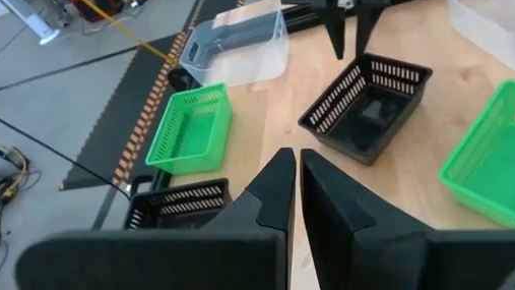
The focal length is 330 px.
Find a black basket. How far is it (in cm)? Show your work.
Pixel: (365, 106)
Edges: (339, 76), (401, 125)
Span in the image = sqrt((401 - 339)**2 + (125 - 76)**2) = 79 px
True span ~ 11.1 cm
Distance = focal length * true span / span in the image = 330 * 11.1 / 79 = 46.4 cm
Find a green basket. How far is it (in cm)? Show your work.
Pixel: (189, 142)
Edges: (179, 174), (208, 87)
Span in the image = sqrt((208 - 179)**2 + (174 - 87)**2) = 92 px
True span ~ 15.6 cm
Distance = focal length * true span / span in the image = 330 * 15.6 / 92 = 56.0 cm
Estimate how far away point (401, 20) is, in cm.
58.8
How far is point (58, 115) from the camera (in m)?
2.751
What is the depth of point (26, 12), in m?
4.208
